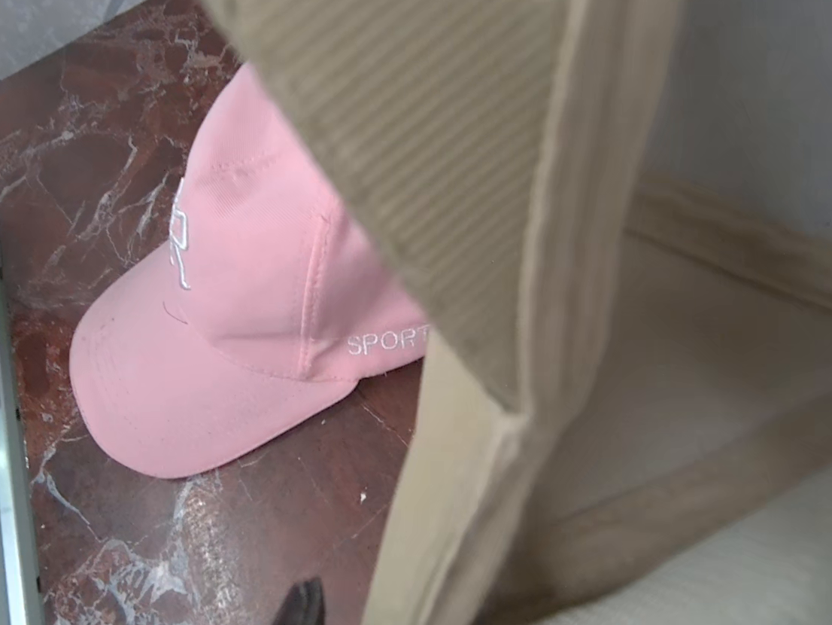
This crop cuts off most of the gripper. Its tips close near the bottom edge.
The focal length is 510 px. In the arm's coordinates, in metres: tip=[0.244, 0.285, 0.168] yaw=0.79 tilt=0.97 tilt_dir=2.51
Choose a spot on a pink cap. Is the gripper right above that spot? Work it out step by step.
Pink cap: pixel (237, 294)
Where the gripper would land: (368, 602)
Error right in the image ~ -0.080 m
Error up in the image ~ 0.119 m
Image right, in the arm's axes = (cos(yaw), sin(yaw)) = (cos(0.79), sin(0.79)) = (0.704, 0.710)
Image up, in the arm's axes = (-sin(yaw), cos(yaw)) = (-0.710, 0.704)
Move = error right * image right + error up * image up = -0.080 * (0.704, 0.710) + 0.119 * (-0.710, 0.704) = (-0.141, 0.027) m
Goal = tip + move = (0.244, 0.285) + (-0.141, 0.027) = (0.103, 0.312) m
Length of the move = sqrt((-0.141)**2 + 0.027**2) = 0.144 m
Lined up (within 0.02 m)? 0.144 >= 0.02, so no
